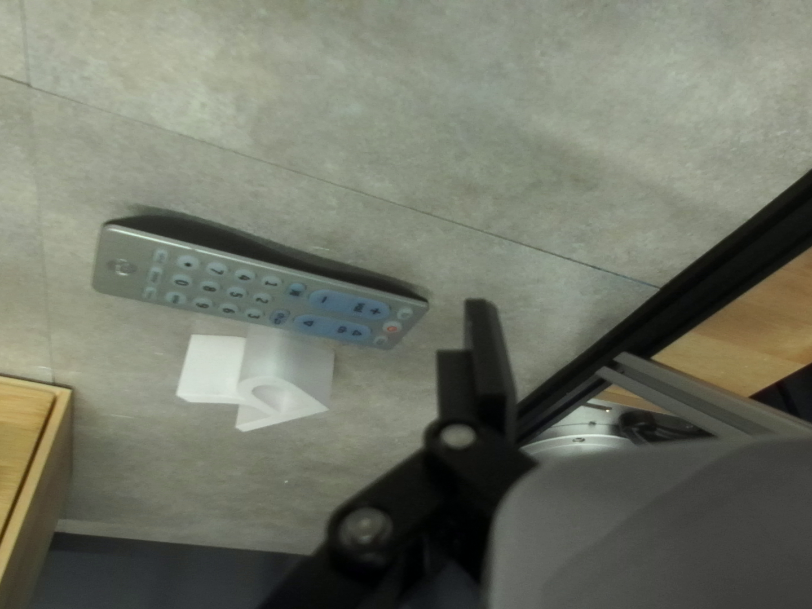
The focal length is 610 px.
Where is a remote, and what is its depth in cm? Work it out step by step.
Pixel: (179, 263)
Edge pixels: (98, 245), (423, 315)
Apparent size = sqrt((423 - 98)**2 + (315 - 245)**2) = 332 px
True size ~ 14.9 cm
Distance = focal length * true size / apparent size = 610 * 14.9 / 332 = 27.4 cm
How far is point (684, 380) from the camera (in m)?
0.307
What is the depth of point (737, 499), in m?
0.078
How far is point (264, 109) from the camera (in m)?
0.233
